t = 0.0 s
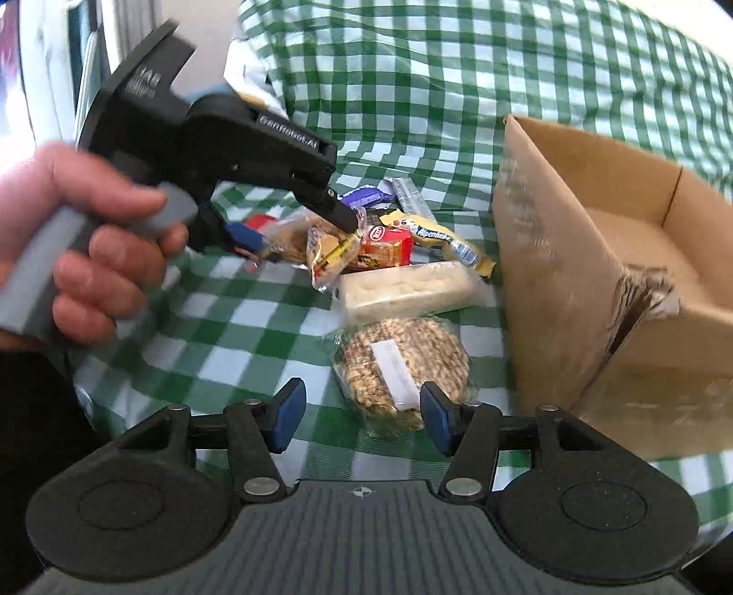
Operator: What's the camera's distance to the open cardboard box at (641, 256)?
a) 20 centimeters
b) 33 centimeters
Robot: b
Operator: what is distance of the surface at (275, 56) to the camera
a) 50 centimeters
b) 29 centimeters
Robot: a
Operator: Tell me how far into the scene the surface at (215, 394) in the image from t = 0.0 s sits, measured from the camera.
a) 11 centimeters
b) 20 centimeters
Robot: b
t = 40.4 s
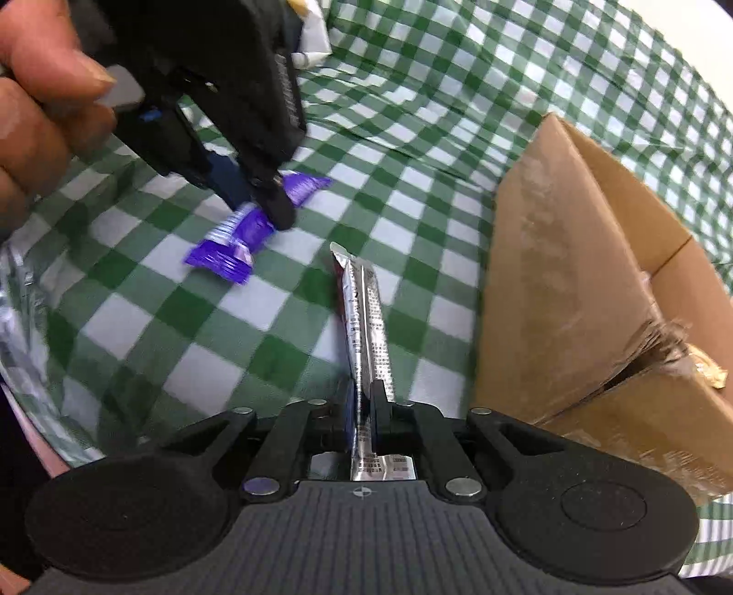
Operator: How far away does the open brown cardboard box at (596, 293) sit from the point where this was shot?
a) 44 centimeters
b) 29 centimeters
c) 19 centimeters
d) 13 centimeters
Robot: d
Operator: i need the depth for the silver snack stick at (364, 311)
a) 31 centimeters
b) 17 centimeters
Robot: b
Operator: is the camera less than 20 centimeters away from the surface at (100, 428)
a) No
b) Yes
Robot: b
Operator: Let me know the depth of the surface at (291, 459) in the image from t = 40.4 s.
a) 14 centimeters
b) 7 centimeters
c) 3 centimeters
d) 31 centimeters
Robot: b
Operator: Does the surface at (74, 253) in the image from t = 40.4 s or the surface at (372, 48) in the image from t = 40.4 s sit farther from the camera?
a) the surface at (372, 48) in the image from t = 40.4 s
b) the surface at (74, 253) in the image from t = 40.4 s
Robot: a
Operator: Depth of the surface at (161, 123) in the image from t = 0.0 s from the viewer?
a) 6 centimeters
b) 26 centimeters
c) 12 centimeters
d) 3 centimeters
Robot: c
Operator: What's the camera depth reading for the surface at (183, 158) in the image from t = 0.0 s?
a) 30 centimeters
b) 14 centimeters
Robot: b
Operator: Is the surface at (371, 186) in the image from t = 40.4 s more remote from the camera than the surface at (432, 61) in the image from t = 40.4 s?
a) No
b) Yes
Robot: a
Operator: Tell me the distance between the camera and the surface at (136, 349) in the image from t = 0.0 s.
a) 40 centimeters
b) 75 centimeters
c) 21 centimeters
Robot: c
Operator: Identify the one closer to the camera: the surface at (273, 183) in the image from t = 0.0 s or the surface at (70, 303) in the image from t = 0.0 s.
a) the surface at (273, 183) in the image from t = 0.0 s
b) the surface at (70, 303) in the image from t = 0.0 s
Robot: b
